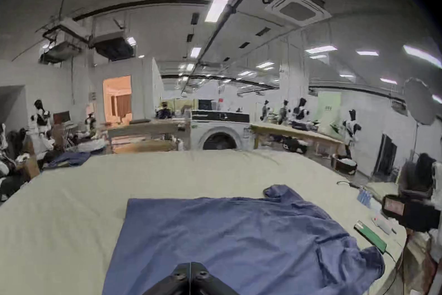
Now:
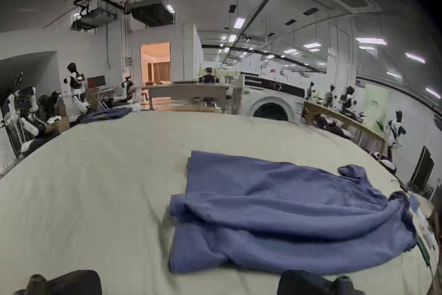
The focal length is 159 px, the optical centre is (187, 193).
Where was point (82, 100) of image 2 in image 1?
[48, 137]
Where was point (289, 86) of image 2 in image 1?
[234, 115]
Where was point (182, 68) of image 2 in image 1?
[143, 101]
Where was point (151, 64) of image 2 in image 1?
[114, 97]
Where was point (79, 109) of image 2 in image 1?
[46, 146]
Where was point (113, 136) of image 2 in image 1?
[74, 185]
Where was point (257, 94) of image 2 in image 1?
[205, 126]
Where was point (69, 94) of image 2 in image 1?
[36, 131]
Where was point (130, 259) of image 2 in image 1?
[85, 278]
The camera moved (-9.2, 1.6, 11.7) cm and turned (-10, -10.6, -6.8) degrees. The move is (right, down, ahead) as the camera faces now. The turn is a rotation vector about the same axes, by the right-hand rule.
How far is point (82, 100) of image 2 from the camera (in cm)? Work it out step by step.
In image 1: (48, 137)
Lens distortion: too large to triangulate
Estimated depth ~ 250.9 cm
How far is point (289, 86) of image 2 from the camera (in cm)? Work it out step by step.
In image 1: (234, 115)
Lens distortion: too large to triangulate
Estimated depth ~ 94.8 cm
